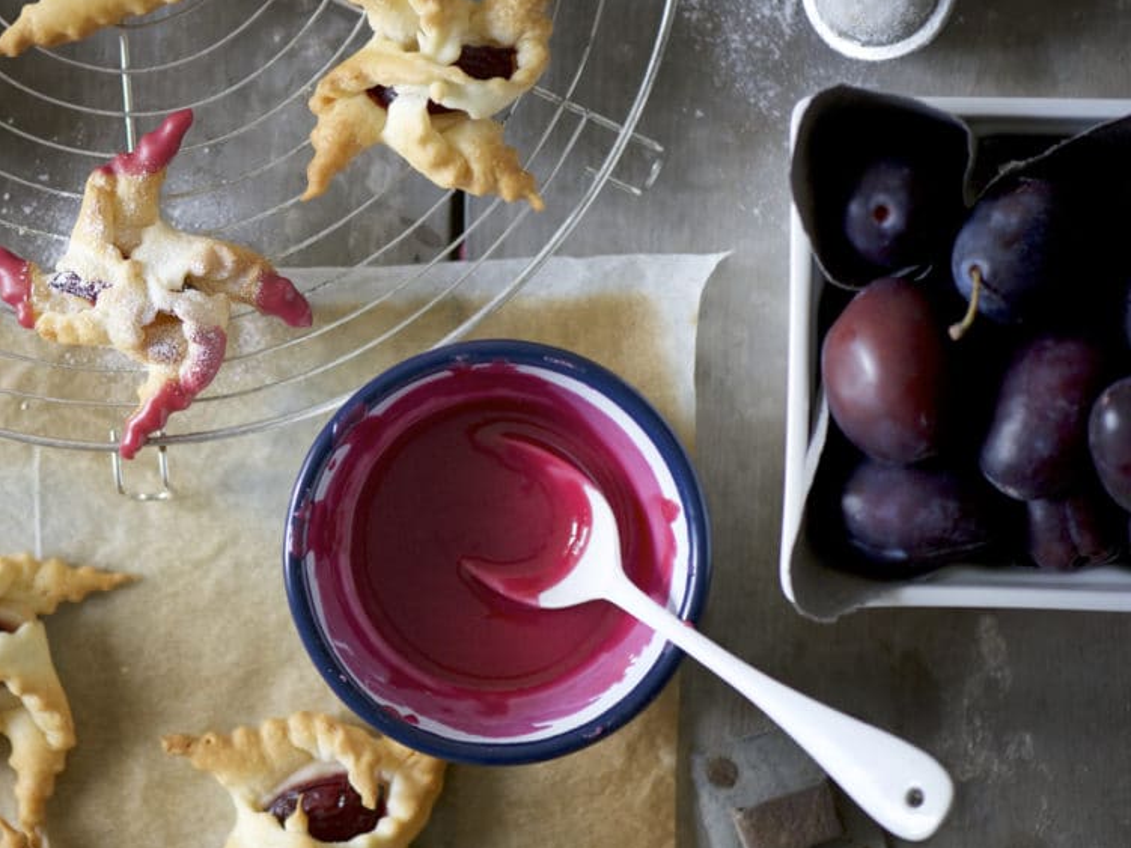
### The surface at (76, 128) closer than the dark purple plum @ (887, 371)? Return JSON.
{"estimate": false}

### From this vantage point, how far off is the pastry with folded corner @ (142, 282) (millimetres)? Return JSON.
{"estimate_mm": 649}

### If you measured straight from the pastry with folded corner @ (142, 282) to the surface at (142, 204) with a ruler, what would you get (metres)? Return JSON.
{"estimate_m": 0.022}

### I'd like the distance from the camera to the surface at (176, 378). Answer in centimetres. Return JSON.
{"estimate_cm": 64.9}

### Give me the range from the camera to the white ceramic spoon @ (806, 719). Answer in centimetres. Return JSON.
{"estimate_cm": 61.1}

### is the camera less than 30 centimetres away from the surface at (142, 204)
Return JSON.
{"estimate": false}

